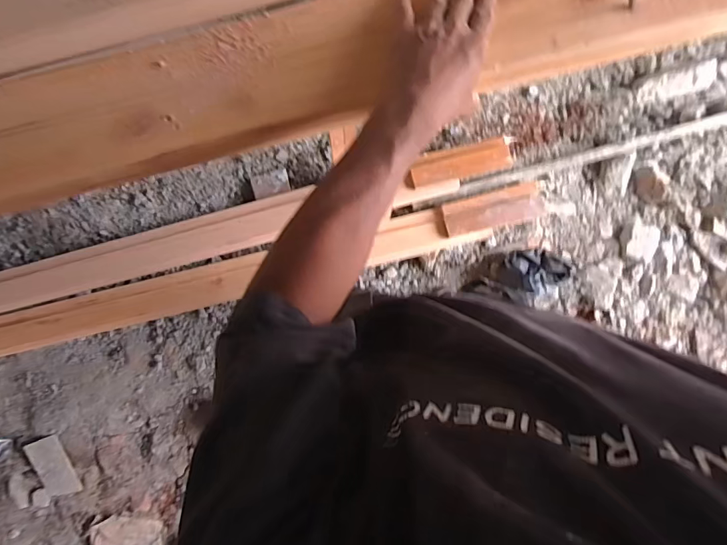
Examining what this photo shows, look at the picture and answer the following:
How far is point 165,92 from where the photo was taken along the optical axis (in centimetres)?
38.1

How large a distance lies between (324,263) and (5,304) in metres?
1.341

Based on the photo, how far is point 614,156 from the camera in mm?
1270

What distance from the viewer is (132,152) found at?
0.370 m

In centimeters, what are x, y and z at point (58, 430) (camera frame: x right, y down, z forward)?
(-96.4, 49.8, 127.6)

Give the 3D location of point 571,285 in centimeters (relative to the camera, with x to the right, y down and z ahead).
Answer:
(58.8, 3.7, 131.0)

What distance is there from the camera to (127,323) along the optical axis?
50.18 inches

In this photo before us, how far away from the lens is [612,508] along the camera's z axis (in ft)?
0.609

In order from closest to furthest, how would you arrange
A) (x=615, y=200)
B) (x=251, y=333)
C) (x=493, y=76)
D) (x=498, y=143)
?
1. (x=251, y=333)
2. (x=493, y=76)
3. (x=498, y=143)
4. (x=615, y=200)

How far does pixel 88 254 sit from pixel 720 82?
72.34 inches

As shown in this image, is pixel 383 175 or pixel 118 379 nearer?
pixel 383 175

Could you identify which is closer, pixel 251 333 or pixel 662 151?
pixel 251 333

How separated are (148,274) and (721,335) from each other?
1.641 m

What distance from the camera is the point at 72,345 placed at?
125.0 centimetres

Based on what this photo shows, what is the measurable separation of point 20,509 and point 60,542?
0.539 feet

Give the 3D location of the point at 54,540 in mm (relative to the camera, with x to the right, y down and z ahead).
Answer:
(-1004, 868, 1310)

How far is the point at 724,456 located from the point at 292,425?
0.650 ft

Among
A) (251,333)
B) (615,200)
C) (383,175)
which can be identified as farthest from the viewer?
(615,200)

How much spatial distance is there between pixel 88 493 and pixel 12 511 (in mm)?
258

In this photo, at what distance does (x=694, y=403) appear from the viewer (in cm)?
24.0

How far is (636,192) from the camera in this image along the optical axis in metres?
1.331

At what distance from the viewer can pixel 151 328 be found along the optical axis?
125.1 centimetres
